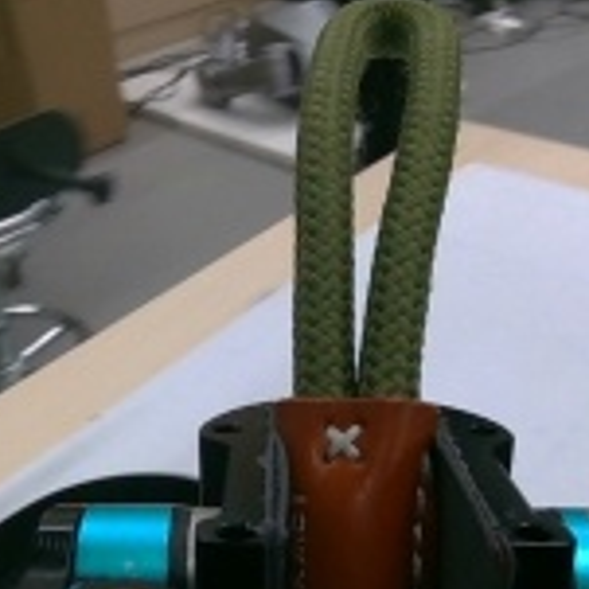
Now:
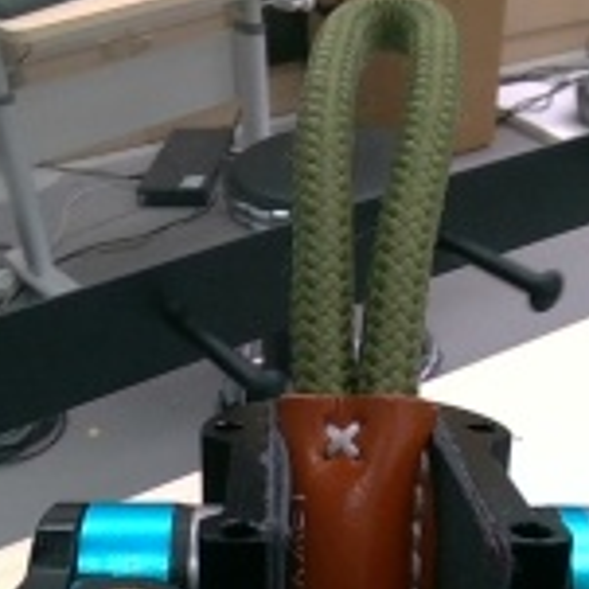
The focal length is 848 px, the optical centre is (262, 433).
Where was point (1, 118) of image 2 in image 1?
out of view
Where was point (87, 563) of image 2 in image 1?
on the gripper
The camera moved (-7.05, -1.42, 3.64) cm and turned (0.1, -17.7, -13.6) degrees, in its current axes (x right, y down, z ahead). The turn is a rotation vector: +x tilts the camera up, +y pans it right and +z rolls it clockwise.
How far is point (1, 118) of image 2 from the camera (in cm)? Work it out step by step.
In image 1: out of view, so can't triangulate
Estimated depth ~ 154.9 cm
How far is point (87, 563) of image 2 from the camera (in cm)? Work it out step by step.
In image 1: it moves with the camera, so can't triangulate
Estimated depth ~ 8.4 cm
